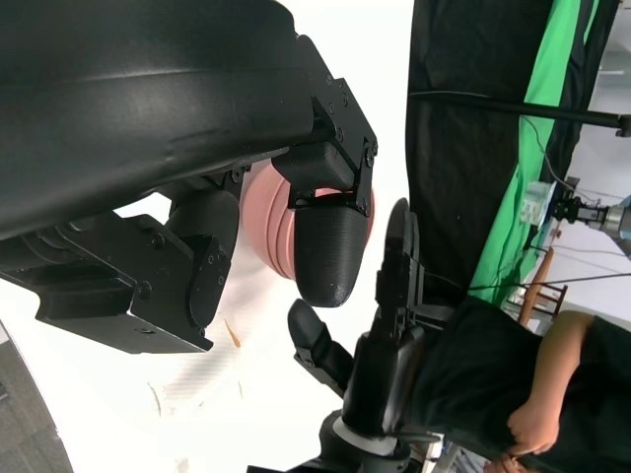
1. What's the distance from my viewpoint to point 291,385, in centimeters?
54.2
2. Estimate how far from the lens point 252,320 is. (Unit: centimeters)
43.0
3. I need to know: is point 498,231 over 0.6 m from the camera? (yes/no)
yes
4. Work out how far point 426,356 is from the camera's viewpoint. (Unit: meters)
0.974
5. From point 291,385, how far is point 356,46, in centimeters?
43.9
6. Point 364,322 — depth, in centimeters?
67.7
